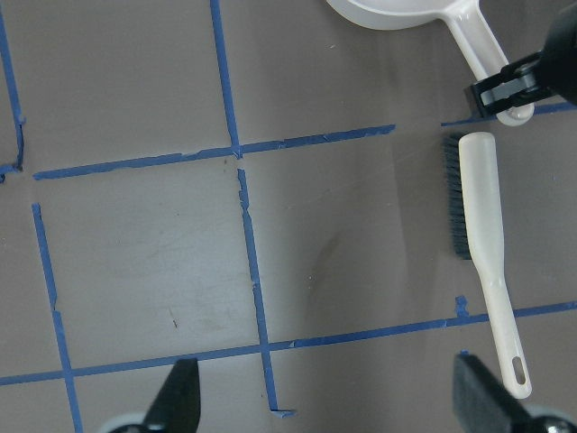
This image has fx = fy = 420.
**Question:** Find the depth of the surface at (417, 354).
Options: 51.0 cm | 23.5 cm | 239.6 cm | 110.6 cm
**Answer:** 51.0 cm

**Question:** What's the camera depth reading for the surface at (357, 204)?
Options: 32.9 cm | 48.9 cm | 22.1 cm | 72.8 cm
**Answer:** 48.9 cm

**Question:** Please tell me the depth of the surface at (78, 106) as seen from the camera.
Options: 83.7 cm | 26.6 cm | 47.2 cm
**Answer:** 47.2 cm

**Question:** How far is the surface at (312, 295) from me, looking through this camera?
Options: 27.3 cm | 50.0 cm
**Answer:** 50.0 cm

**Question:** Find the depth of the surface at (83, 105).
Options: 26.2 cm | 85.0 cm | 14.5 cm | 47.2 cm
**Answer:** 47.2 cm

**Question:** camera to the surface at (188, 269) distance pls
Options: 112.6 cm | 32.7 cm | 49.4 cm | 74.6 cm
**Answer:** 49.4 cm

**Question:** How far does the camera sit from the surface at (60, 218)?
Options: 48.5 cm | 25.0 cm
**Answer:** 48.5 cm

